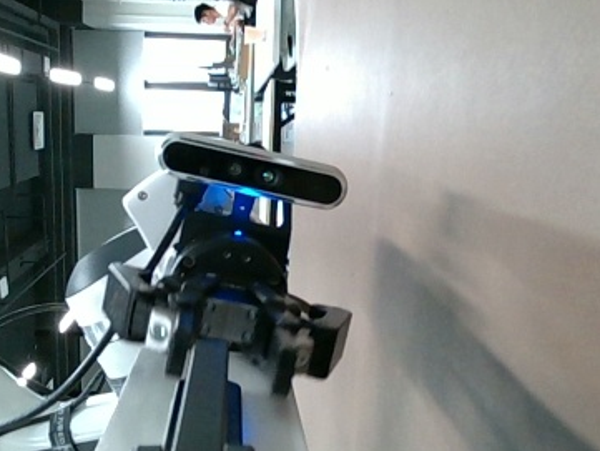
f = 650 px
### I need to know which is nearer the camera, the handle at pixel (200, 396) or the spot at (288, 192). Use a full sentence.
For the handle at pixel (200, 396) versus the spot at (288, 192), closer to the camera is the handle at pixel (200, 396).

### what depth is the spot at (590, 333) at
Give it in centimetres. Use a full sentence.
The camera is separated from the spot at (590, 333) by 27.2 cm.

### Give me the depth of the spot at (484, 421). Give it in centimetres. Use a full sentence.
The distance between the lens and the spot at (484, 421) is 37.2 cm.

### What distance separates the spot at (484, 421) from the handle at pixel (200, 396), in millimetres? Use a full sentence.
Taking depth into account, the spot at (484, 421) and the handle at pixel (200, 396) are 242 mm apart.

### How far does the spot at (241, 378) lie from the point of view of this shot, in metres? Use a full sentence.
The camera is separated from the spot at (241, 378) by 0.233 m.

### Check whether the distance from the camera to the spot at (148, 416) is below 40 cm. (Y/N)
Y

